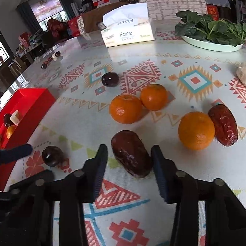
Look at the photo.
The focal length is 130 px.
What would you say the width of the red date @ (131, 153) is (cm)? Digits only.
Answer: 2.7
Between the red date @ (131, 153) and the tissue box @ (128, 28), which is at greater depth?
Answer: tissue box
